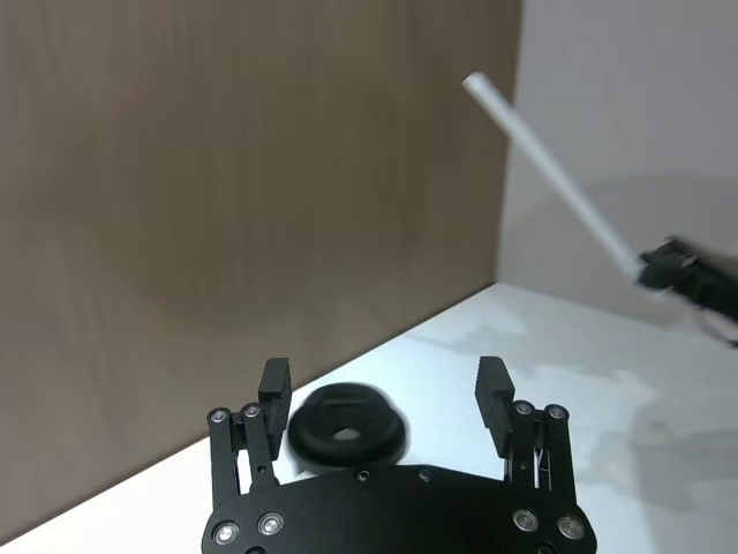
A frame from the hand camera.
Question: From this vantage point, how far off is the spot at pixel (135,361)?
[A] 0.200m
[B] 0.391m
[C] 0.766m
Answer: [B]

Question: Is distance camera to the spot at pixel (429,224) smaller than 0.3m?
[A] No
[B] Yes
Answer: [A]

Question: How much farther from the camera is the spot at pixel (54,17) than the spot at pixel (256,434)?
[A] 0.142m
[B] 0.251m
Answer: [A]

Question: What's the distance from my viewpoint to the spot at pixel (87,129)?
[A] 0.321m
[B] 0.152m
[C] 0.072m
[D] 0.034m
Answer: [A]

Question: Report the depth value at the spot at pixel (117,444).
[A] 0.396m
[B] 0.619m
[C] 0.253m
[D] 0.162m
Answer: [A]

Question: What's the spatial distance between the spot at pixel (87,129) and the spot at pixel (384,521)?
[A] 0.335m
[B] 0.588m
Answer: [A]

